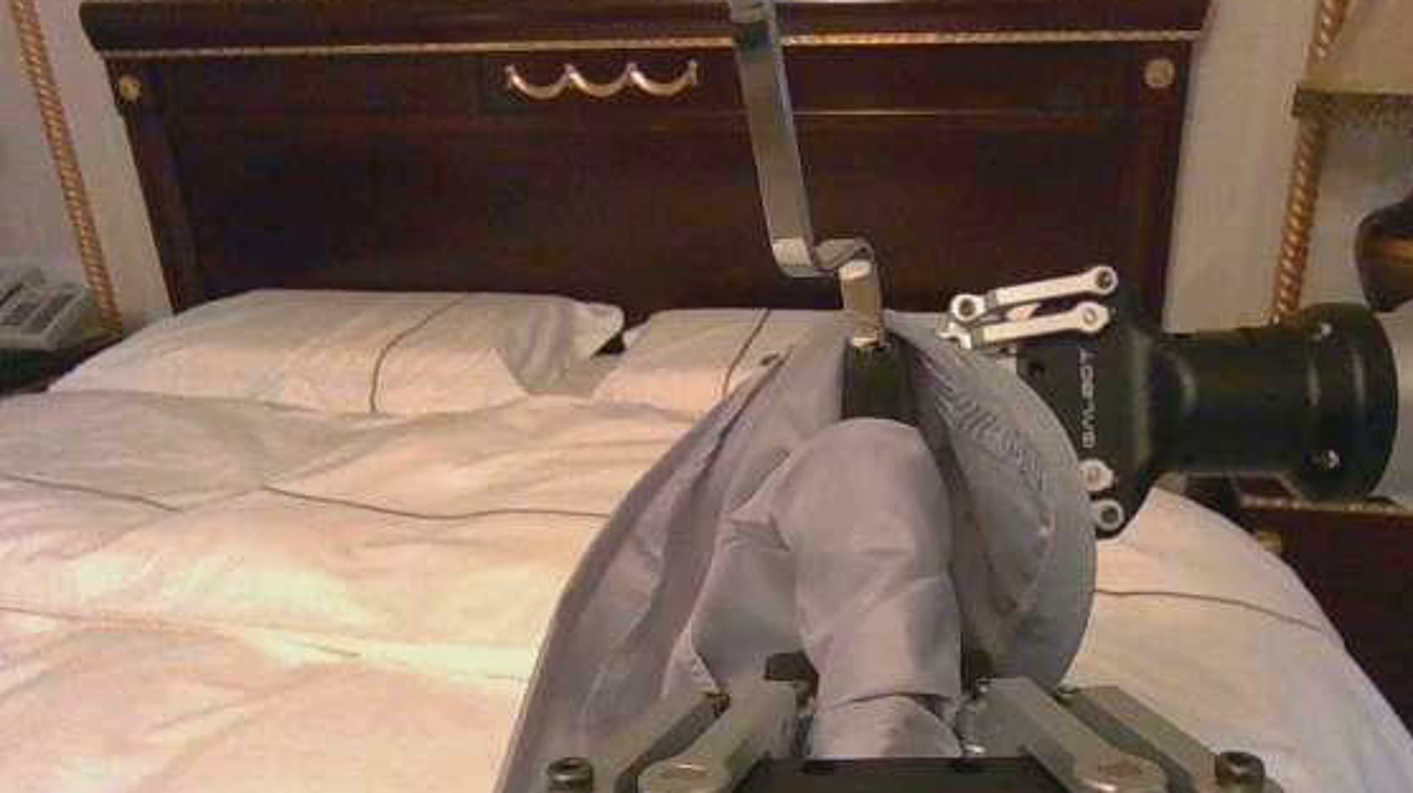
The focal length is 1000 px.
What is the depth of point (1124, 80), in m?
1.568
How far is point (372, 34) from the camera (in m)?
1.750
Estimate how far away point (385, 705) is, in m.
0.803
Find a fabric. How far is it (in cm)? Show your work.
Location: (331, 352)
Edges: (116, 346), (586, 356)
Apparent size = √((586 − 116)² + (356 − 346)²) = 470 px
Real size ≈ 76.9 cm
Depth = focal length × real size ÷ apparent size = 1000 × 76.9 ÷ 470 = 163.6 cm
